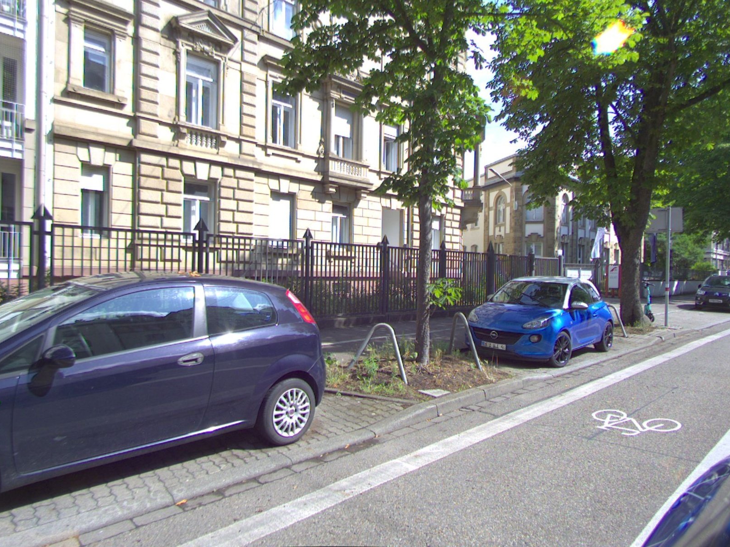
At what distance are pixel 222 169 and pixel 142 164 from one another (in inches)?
102

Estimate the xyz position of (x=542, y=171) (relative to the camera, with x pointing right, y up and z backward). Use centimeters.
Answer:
(516, 288, -1357)

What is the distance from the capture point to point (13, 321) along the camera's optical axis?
3.71 metres

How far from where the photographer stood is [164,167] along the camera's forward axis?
1339 cm

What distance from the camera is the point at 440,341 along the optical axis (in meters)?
9.49

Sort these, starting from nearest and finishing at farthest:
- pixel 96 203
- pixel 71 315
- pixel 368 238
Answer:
pixel 71 315 → pixel 96 203 → pixel 368 238

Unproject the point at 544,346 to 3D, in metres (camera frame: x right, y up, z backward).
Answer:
(2.94, -1.14, -7.65)

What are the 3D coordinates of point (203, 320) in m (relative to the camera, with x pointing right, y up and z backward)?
(-1.30, -0.36, -3.58)

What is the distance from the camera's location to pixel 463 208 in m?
24.5

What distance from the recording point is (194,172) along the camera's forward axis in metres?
14.0

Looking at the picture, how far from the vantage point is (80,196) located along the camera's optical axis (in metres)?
13.1

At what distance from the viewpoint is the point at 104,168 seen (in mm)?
12535

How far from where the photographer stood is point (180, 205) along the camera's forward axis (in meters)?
15.7

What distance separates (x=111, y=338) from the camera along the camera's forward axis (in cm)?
412

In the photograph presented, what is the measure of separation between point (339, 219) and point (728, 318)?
1478 centimetres

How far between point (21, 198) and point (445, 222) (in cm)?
1787

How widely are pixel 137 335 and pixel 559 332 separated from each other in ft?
21.2

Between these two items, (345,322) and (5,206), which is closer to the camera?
(345,322)

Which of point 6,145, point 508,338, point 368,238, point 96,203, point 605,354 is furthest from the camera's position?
point 368,238

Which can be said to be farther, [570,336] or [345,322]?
[345,322]

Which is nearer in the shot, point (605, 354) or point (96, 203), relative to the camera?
point (605, 354)

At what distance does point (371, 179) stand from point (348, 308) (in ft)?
31.7

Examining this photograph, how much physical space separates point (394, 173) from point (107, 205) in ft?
32.5
